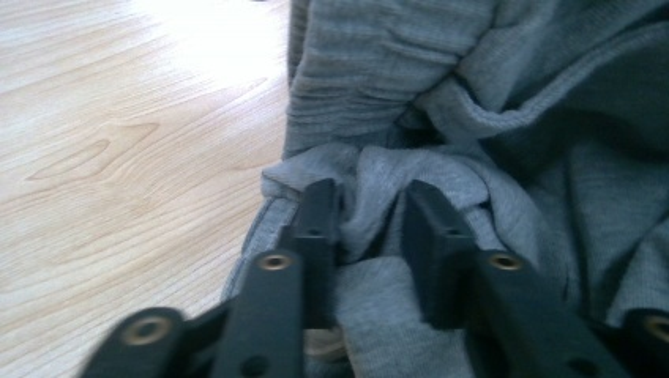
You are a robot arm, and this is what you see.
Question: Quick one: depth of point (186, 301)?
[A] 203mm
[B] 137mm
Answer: [B] 137mm

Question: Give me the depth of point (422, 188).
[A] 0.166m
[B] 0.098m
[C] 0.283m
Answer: [B] 0.098m

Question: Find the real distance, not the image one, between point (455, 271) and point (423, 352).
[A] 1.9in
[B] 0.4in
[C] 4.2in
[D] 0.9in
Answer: [D] 0.9in

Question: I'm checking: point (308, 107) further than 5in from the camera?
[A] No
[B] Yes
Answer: [A] No

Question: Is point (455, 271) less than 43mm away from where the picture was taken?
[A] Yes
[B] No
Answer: [B] No

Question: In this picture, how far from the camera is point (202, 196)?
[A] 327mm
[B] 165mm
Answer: [B] 165mm

